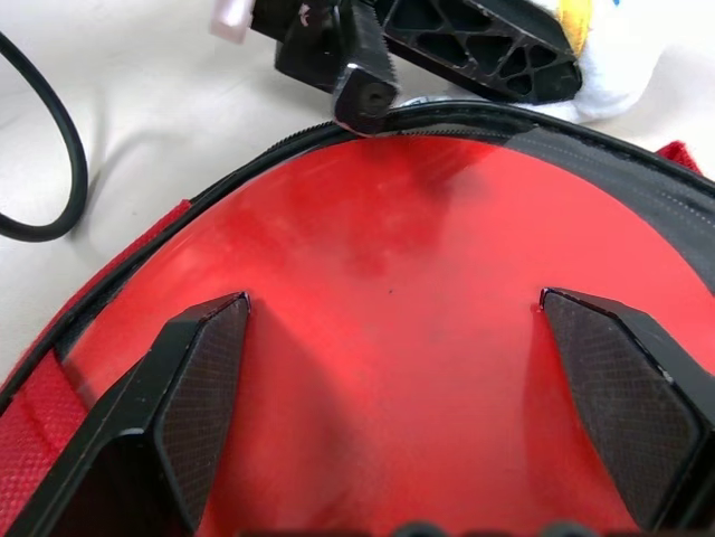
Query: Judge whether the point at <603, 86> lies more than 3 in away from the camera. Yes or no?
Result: Yes.
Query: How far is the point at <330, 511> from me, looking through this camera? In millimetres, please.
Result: 85 mm.
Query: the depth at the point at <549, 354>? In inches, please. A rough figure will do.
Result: 4 in.
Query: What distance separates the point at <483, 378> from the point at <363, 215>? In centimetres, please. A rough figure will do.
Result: 5 cm.
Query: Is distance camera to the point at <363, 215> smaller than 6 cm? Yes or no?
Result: No.
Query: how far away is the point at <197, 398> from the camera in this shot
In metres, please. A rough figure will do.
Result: 0.07 m.
